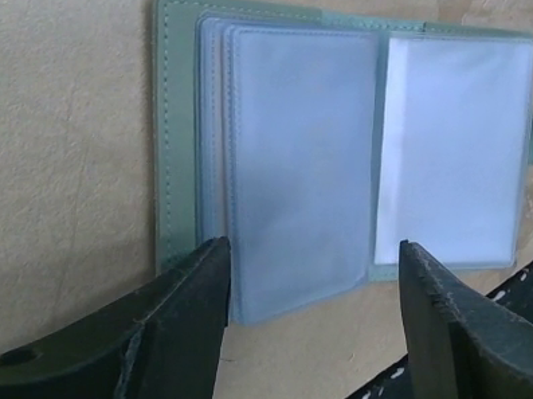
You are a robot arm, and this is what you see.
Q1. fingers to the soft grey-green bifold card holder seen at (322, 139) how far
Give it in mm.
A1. 38 millimetres.

